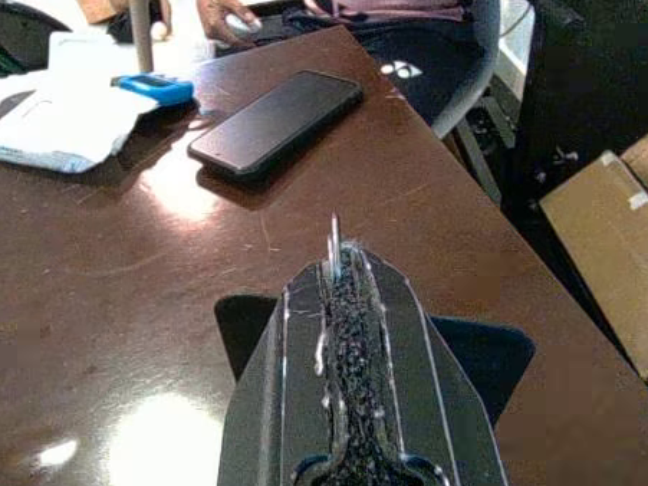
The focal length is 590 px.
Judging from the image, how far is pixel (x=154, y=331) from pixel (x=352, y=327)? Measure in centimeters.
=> 27.5 centimeters
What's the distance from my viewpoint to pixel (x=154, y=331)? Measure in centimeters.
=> 33.2 centimeters
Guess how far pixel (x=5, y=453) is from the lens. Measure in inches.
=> 11.2 inches
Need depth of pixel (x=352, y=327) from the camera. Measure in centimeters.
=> 8.0 centimeters
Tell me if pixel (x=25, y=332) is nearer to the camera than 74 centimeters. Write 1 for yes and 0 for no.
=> 1
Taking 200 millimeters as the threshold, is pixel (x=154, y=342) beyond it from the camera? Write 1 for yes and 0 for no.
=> 1
